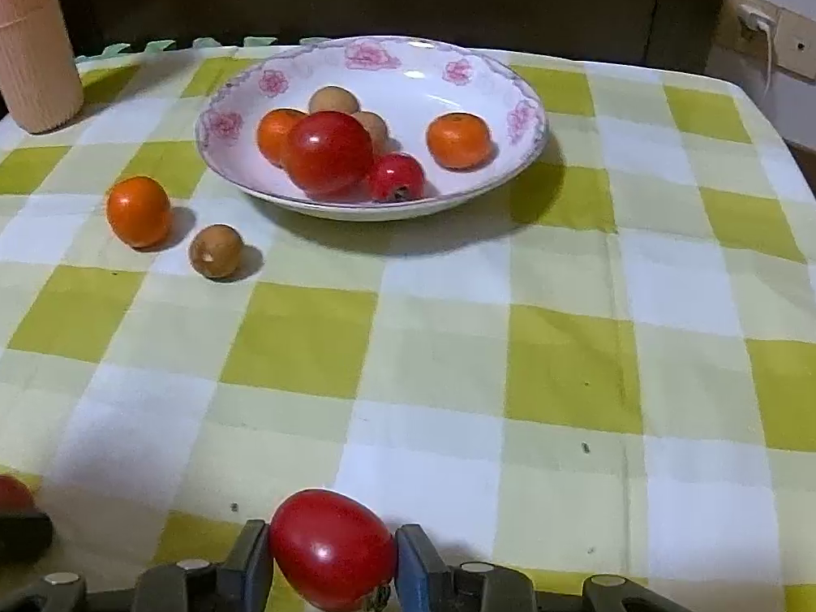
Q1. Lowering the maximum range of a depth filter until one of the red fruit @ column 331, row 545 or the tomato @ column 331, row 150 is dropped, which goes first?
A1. the tomato

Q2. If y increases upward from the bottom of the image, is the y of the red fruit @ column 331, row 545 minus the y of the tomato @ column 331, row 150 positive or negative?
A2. negative

